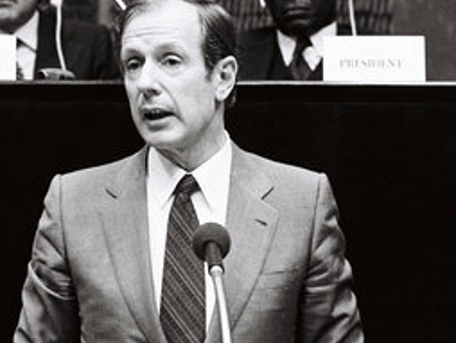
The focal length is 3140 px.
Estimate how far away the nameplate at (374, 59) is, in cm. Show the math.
Edge pixels: (322, 59), (426, 59)
Physical size: about 22.1 cm
Size in pixels = 426 - 322 = 104 px
Distance from the camera = focal length * physical size / size in pixels = 3140 * 22.1 / 104 = 667.2 cm
